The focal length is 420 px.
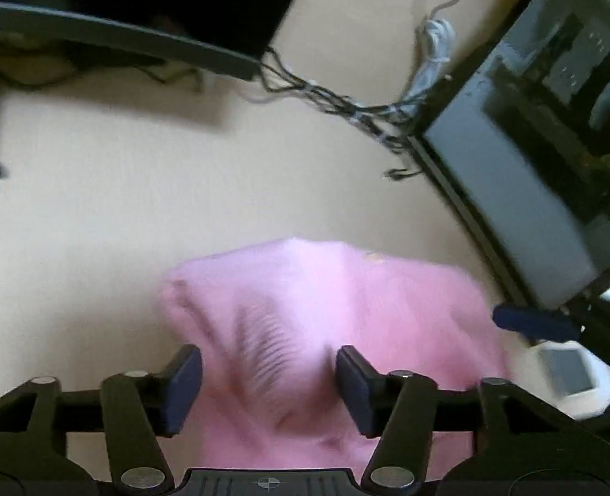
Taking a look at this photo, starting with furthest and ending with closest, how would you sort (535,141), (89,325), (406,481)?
1. (535,141)
2. (89,325)
3. (406,481)

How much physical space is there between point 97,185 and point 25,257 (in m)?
0.08

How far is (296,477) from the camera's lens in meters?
0.06

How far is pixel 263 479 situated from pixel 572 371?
587 mm

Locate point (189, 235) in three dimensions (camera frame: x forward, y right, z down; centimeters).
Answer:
(28.7, -8.0, -0.9)

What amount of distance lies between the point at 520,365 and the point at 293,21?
0.49 meters

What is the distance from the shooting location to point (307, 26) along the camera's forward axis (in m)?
0.48

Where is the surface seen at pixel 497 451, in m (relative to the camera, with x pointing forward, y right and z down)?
(0.066, 0.036, 0.037)

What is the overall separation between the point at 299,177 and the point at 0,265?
0.28 m

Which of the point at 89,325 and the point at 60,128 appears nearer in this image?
the point at 89,325

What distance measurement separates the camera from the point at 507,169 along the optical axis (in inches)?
19.54

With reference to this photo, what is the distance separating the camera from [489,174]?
0.52 meters

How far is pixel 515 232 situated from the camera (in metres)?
0.48

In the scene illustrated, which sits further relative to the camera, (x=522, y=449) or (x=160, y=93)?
(x=160, y=93)

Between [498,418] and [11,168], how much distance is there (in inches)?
11.73

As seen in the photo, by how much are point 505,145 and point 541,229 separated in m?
0.12

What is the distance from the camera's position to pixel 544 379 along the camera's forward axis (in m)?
0.44

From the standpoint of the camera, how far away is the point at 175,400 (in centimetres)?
10.5

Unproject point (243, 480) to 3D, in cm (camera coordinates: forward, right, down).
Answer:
(6.1, -0.9, 3.8)

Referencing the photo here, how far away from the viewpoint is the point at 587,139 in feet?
1.35

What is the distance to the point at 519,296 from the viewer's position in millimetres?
468

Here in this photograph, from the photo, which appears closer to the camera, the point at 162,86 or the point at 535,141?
the point at 162,86

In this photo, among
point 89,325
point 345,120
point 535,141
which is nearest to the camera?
point 89,325
